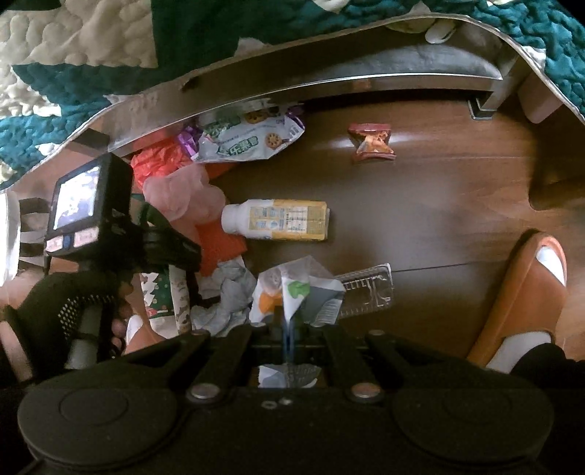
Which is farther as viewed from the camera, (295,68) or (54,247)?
(295,68)

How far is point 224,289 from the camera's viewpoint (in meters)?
0.355

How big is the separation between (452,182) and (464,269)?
114 mm

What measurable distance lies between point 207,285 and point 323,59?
324mm

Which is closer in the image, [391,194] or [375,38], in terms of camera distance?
[375,38]

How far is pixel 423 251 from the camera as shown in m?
0.314

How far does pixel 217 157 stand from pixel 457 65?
31.8 cm

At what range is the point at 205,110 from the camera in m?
0.279

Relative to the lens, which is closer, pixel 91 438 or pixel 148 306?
pixel 91 438

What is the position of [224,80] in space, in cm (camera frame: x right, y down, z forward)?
(-7.5, -19.6, 26.9)

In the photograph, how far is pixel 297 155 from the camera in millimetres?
355

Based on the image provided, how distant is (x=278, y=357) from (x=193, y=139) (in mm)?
310

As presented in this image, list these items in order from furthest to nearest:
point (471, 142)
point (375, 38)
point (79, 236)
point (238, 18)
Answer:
point (471, 142) > point (375, 38) > point (79, 236) > point (238, 18)

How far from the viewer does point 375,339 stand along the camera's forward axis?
86 mm

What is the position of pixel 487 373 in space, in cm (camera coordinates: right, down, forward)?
(5.4, 3.4, 5.3)

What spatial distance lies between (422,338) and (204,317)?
0.998 feet

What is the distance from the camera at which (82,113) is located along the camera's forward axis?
197mm

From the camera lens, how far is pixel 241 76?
0.864ft

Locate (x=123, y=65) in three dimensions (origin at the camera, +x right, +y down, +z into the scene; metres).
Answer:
(-0.126, -0.139, 0.143)

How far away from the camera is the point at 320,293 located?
12.7 centimetres

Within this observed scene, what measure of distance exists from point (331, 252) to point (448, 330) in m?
0.192

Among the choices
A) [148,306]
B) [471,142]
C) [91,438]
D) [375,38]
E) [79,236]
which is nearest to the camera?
[91,438]

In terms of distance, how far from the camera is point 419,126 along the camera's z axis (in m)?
0.309
